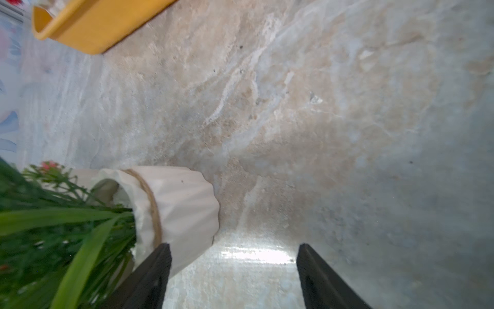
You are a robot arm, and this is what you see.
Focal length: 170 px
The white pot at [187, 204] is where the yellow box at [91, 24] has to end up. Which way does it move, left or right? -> right
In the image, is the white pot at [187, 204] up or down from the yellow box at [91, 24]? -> down
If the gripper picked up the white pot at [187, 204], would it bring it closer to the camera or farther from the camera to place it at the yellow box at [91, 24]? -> farther
